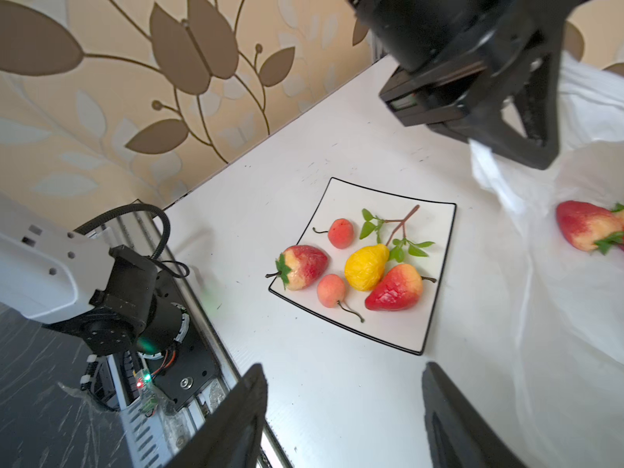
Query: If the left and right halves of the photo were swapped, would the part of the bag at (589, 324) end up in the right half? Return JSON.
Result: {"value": "no"}
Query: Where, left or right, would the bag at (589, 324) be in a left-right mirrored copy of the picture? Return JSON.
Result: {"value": "left"}
